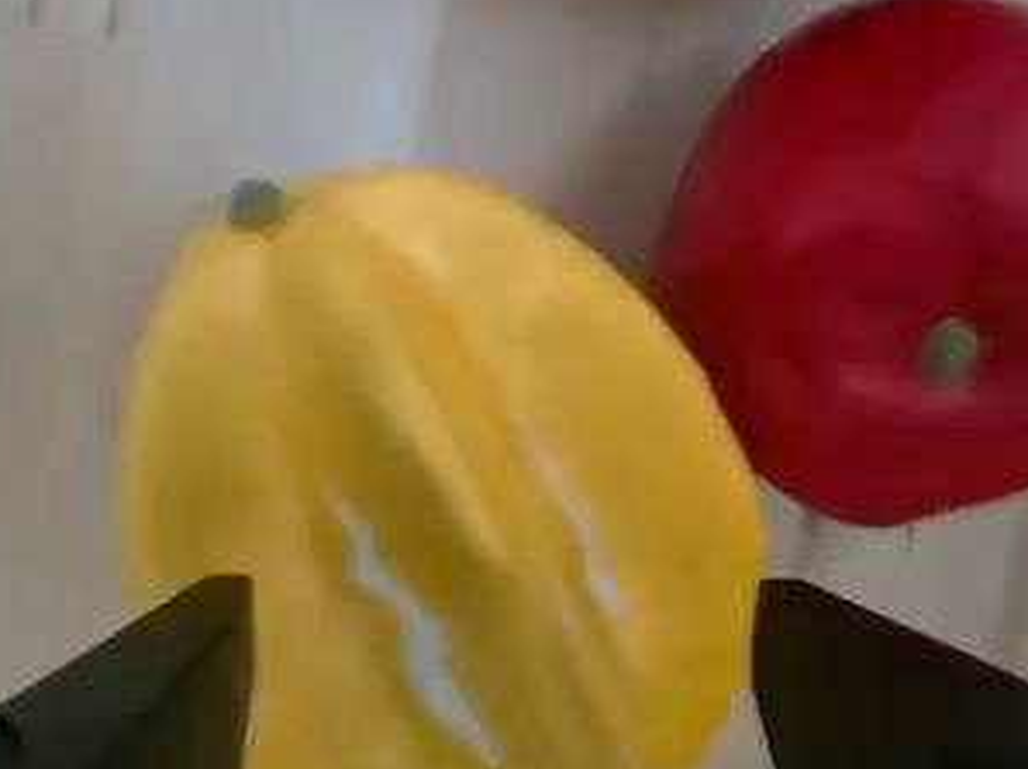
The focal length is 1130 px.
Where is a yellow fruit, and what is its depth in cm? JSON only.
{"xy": [432, 446], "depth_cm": 10.5}
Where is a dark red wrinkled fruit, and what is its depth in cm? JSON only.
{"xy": [943, 277], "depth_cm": 12.6}
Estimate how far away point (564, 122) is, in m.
0.171
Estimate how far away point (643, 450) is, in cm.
12.7
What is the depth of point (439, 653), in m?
0.115
